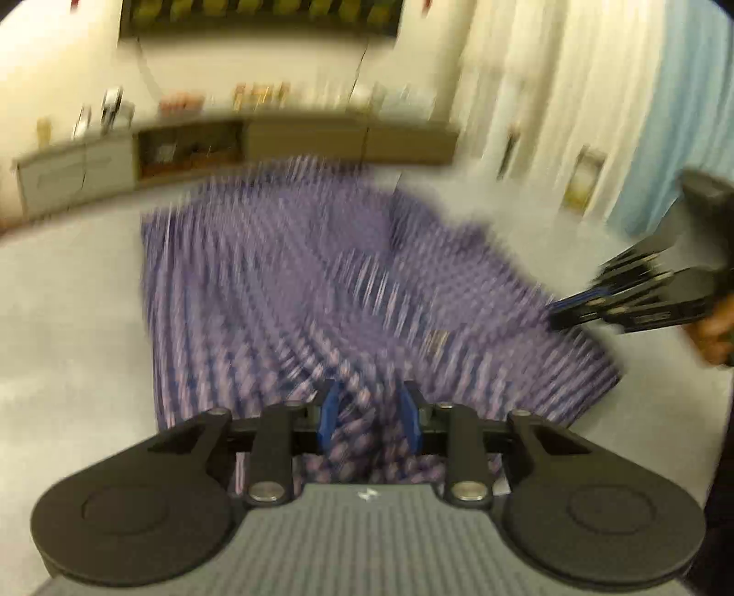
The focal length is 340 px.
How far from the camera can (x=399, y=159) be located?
176.7cm

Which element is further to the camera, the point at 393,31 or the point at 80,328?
the point at 393,31

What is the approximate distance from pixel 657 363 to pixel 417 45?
2172mm

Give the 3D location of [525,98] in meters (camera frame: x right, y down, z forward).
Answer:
(0.983, -1.317, 1.654)

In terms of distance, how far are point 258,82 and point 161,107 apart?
550mm

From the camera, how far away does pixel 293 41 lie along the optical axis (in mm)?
1389

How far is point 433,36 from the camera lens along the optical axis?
1609 millimetres

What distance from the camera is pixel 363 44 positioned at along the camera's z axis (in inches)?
60.59

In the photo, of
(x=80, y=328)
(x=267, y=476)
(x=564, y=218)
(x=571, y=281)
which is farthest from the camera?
(x=564, y=218)

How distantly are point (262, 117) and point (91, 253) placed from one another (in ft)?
4.254

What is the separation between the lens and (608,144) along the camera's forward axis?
4.599ft

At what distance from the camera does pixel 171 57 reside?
1.164 m

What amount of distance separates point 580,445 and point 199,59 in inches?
79.11

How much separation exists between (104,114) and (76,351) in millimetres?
1633

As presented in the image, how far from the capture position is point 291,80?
1.551m

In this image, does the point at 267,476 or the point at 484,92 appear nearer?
the point at 267,476

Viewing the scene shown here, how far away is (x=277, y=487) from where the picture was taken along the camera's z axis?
0.062 m

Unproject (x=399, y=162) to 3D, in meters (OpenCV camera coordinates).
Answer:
(0.183, -0.826, 1.782)

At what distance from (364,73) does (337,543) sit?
2179mm

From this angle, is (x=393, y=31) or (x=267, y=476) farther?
(x=393, y=31)

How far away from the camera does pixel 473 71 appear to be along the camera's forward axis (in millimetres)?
1625

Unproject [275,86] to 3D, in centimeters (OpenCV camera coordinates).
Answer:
(-50.5, -123.7, 153.9)

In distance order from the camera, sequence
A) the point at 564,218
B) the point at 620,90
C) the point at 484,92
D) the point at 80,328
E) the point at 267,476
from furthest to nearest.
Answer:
the point at 484,92 → the point at 620,90 → the point at 564,218 → the point at 80,328 → the point at 267,476
